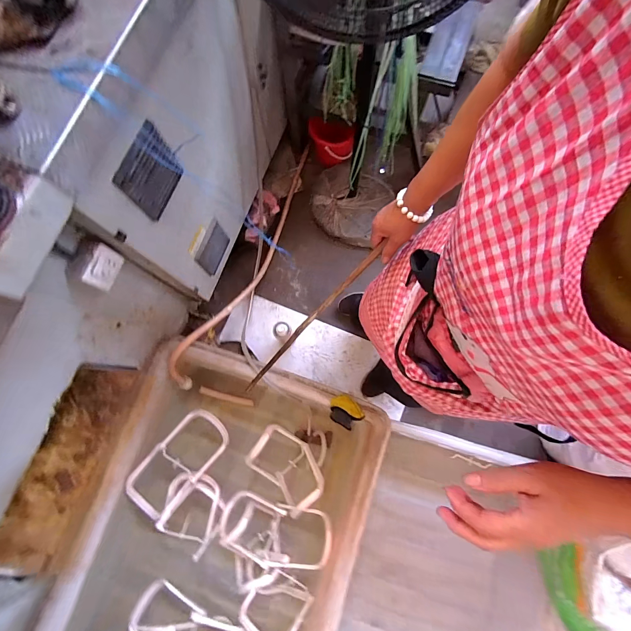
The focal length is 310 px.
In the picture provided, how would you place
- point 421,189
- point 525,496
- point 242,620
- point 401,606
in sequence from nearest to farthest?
point 525,496 < point 421,189 < point 242,620 < point 401,606

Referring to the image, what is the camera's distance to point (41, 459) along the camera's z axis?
860 mm

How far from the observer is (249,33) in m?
0.887

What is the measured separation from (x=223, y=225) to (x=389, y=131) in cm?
72.1

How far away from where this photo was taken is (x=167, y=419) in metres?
1.091

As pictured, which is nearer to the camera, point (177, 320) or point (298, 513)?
point (298, 513)

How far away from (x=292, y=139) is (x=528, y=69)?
1379mm

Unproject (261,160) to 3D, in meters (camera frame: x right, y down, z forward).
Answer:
(-0.216, -0.620, 1.244)

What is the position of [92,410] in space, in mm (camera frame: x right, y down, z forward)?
(-680, 290, 945)

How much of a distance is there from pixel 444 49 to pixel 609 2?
45.06 inches

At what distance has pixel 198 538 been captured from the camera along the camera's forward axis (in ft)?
3.201

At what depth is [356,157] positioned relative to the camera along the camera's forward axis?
3.579 feet

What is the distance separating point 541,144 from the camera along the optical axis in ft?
0.587

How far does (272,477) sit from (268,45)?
4.563ft

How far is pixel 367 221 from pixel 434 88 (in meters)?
0.492

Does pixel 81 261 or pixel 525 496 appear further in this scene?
pixel 81 261

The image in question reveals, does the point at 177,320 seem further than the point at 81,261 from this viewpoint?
Yes

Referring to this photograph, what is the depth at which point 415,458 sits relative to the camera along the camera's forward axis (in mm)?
1173

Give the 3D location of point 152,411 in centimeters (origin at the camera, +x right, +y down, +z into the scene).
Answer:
(-55.6, 32.8, 105.8)

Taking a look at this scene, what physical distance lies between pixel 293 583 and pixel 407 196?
1.172 metres

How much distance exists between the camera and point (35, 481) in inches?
33.37

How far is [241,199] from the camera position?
1170mm

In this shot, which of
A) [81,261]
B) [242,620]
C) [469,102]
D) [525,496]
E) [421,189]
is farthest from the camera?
[242,620]
